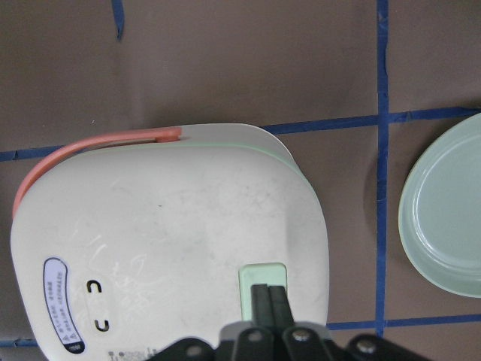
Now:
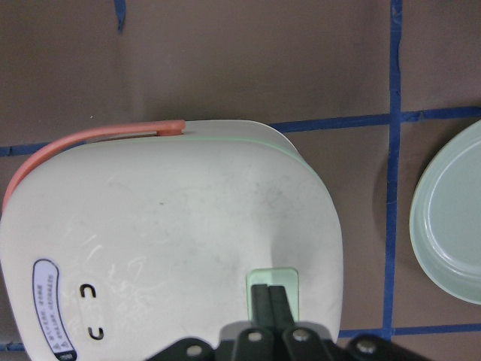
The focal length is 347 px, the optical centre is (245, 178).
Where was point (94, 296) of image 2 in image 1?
[100, 291]
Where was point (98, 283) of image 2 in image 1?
[104, 279]
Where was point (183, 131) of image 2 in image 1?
[179, 138]
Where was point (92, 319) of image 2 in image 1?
[98, 312]
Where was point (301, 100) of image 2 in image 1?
[293, 103]
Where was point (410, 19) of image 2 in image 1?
[396, 25]
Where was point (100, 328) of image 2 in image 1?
[106, 320]
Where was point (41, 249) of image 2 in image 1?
[51, 248]
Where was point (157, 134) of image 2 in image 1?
[156, 140]
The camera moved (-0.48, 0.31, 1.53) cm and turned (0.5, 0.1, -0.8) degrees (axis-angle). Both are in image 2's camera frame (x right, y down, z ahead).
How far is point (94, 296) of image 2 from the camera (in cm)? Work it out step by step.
In image 1: (100, 291)
Lens distortion: small
Corrected for the turn = (100, 291) rotated by (-0.5, -0.1, 0.8) degrees = (97, 292)
Disparity in y = 292 - 296 = -4 px, too small to triangulate
Depth by eye: about 17.5 cm
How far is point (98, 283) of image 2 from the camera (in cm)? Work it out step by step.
In image 1: (104, 279)
Lens distortion: small
Corrected for the turn = (104, 279) rotated by (-0.5, -0.1, 0.8) degrees = (102, 280)
Disparity in x = 102 - 98 = 4 px, too small to triangulate
Depth by eye: about 17.3 cm
